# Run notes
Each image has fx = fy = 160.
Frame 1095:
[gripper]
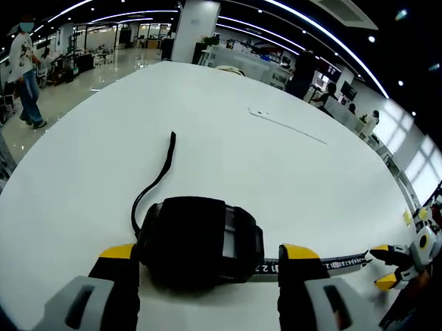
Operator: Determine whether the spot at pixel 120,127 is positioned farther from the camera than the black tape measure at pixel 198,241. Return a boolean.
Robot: true
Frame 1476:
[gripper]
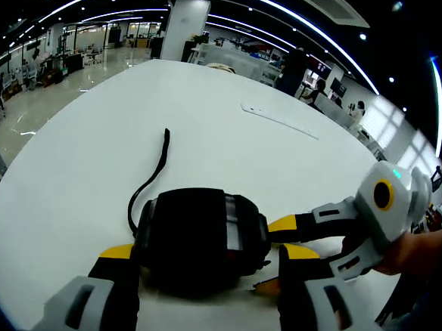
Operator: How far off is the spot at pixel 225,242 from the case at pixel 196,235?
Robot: 1.3 centimetres
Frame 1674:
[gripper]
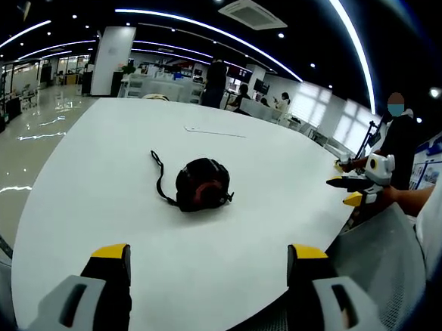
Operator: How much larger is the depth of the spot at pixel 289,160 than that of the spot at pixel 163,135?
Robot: 19.2 centimetres
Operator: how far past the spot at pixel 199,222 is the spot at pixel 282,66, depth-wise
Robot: 450.1 centimetres
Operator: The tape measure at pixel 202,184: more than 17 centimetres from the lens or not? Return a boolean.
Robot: true
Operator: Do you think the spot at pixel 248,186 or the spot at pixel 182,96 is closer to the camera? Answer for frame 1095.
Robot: the spot at pixel 248,186
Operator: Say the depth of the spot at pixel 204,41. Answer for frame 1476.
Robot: 243.0 centimetres
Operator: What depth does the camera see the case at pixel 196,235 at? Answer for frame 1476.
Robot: 6.5 centimetres
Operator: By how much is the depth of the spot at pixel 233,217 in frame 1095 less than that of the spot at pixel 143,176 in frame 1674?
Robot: 21.2 centimetres
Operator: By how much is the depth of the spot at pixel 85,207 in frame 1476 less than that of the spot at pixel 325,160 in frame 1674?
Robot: 93.7 centimetres
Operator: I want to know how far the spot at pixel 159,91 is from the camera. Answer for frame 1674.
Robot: 115.8 centimetres
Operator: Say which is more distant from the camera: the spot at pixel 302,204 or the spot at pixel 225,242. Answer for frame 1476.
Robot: the spot at pixel 302,204
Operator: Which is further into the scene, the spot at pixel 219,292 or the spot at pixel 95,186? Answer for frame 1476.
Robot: the spot at pixel 95,186
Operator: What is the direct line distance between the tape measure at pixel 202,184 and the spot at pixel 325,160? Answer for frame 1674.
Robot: 118.8 centimetres
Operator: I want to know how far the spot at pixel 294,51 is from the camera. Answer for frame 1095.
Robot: 410.3 centimetres
